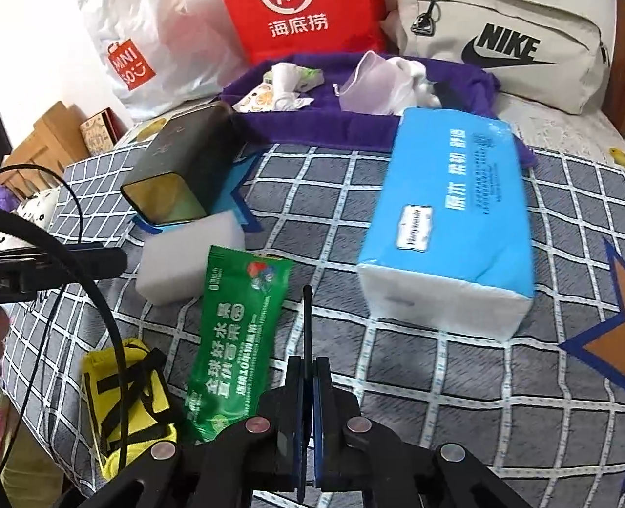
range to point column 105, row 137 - 72 cm
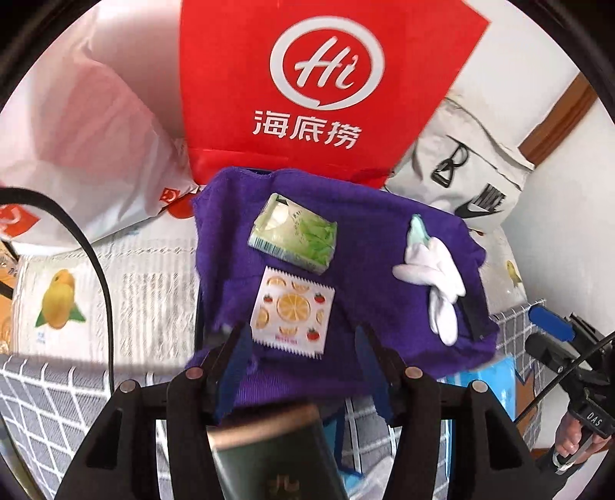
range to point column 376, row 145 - 20 cm
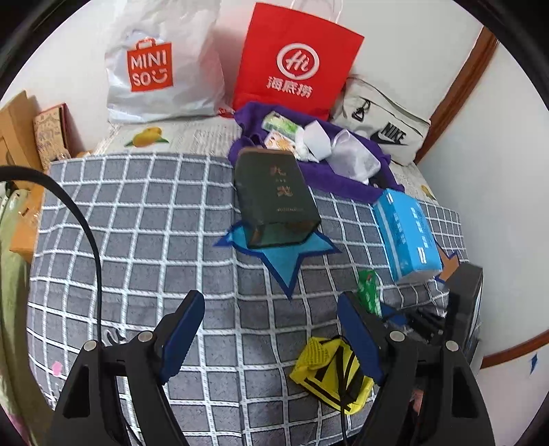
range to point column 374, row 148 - 45 cm
